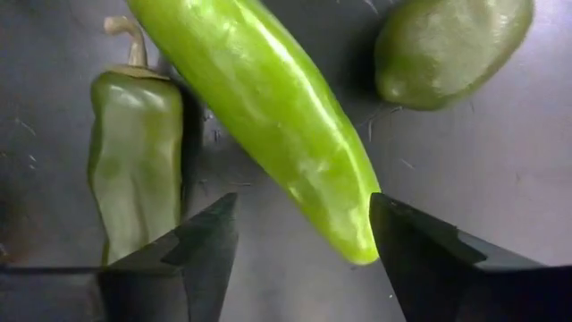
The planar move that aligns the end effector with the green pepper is seven centimetres left and one centimetre up.
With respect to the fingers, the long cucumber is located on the left.
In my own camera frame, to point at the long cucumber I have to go up.
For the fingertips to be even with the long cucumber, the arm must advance two centimetres.
